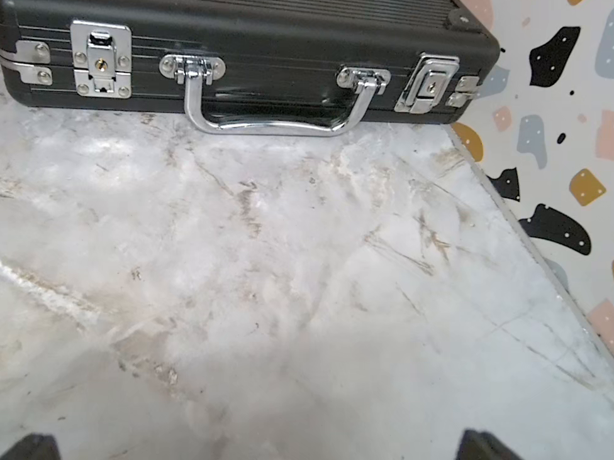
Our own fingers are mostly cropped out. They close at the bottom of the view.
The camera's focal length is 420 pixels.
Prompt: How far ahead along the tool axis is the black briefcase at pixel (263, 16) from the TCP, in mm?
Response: Approx. 186 mm.

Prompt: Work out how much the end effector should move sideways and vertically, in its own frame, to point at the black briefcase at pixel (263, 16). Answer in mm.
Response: 1 mm left, then 76 mm up.

